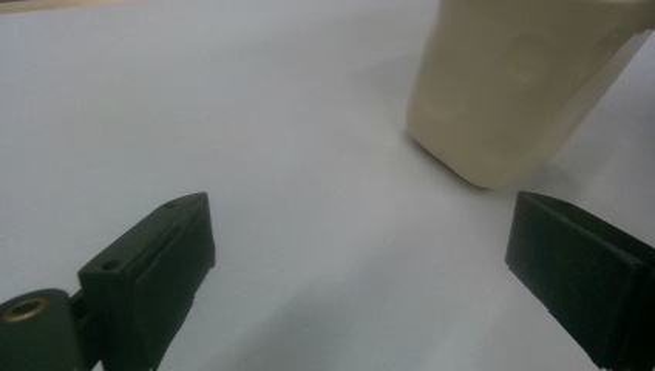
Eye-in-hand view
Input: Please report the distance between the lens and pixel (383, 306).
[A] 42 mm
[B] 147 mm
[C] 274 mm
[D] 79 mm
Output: [B] 147 mm
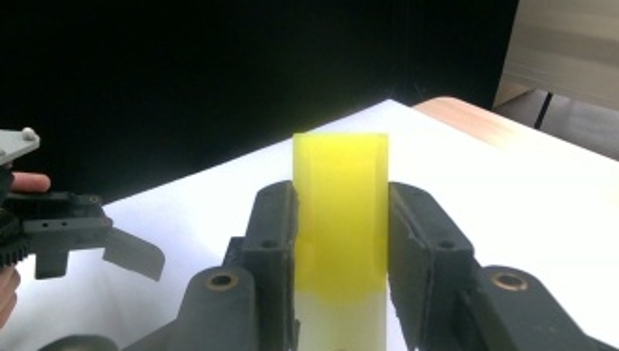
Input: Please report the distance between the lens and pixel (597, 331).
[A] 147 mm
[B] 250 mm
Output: [B] 250 mm
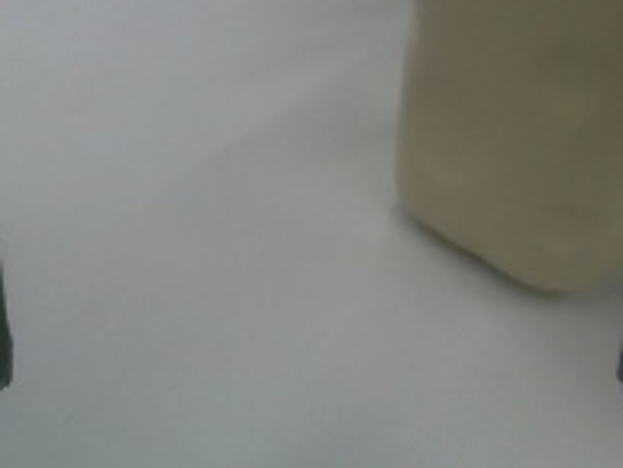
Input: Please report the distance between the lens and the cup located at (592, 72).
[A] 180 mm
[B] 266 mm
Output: [A] 180 mm
